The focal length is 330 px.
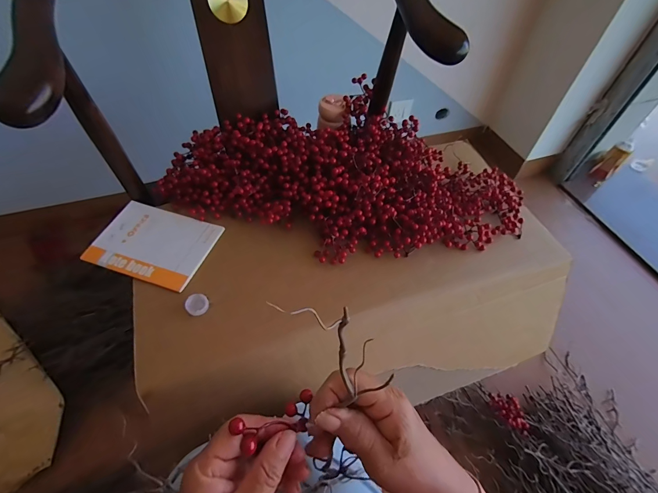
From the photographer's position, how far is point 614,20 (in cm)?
88.3

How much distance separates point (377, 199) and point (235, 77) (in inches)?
13.56

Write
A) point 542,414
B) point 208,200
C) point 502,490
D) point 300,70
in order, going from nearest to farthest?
point 208,200, point 502,490, point 542,414, point 300,70

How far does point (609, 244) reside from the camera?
1.130m

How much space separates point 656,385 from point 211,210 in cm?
138.9

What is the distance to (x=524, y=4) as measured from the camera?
1.069 m

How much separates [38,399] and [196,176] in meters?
0.603

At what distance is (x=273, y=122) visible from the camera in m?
0.646

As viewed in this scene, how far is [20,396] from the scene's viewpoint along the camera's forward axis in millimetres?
733

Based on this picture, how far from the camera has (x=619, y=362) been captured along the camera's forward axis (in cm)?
108.1

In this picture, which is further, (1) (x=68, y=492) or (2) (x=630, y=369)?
(2) (x=630, y=369)

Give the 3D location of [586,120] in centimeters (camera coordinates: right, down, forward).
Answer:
(89.0, -43.5, 114.4)

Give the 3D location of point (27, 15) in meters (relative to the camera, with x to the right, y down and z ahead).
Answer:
(-0.332, -0.254, 0.364)

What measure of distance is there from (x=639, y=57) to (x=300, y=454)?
4.439 feet

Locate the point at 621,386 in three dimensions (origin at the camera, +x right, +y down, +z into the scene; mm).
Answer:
(946, 454, 1072)

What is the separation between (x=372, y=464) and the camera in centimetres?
23.4

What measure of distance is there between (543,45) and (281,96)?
861 millimetres

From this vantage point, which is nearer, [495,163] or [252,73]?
[252,73]

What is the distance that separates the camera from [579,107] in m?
1.095

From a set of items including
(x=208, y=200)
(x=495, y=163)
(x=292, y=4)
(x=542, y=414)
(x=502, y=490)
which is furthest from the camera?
(x=495, y=163)

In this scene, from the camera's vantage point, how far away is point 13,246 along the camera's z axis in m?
1.045

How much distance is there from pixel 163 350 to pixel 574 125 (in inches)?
55.32

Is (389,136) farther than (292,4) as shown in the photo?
No
